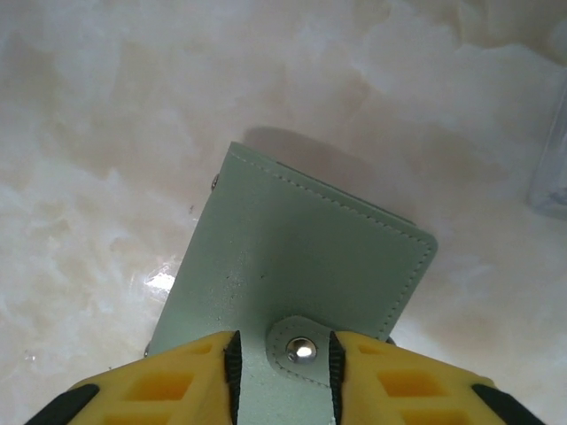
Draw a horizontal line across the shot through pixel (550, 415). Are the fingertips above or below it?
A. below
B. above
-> B
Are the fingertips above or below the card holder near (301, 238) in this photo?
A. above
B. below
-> B
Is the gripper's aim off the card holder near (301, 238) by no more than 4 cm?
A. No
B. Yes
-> B
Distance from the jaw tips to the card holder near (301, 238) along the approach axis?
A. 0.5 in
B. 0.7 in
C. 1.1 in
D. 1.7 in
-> C
